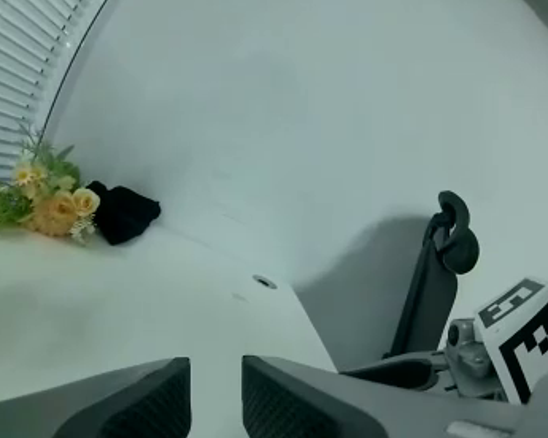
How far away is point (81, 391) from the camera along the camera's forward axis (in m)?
0.05

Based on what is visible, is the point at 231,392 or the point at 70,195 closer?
the point at 231,392

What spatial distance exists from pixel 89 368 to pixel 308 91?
2.498 feet

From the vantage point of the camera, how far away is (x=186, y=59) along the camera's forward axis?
0.60 m

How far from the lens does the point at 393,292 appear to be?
29.50 inches

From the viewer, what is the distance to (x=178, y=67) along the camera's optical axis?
59.7cm

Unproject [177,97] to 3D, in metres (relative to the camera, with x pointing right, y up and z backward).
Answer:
(-0.260, 0.353, -0.607)

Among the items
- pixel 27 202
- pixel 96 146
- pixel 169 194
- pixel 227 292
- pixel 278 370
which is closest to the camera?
pixel 278 370

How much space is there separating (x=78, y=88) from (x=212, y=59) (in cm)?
39.3

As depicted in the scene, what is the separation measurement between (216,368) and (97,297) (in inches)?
6.00

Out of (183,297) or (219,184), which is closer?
(183,297)

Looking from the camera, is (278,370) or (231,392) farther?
(231,392)

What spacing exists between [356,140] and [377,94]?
168mm

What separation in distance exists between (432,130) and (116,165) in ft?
3.24

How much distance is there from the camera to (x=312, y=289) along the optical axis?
71.2 cm

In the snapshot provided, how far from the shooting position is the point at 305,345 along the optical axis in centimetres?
35.4

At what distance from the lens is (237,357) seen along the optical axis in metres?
0.24

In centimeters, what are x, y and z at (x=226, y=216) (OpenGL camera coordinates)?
(-13.2, 0.8, -66.3)

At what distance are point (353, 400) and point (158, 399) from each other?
0.07m

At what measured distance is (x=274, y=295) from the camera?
1.682 feet

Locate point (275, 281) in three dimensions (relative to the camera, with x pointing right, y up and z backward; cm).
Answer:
(0.7, -16.8, -63.4)

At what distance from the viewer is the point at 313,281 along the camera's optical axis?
0.71 metres

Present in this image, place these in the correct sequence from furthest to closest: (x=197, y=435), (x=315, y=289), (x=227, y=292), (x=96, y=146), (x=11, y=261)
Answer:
1. (x=315, y=289)
2. (x=96, y=146)
3. (x=227, y=292)
4. (x=11, y=261)
5. (x=197, y=435)
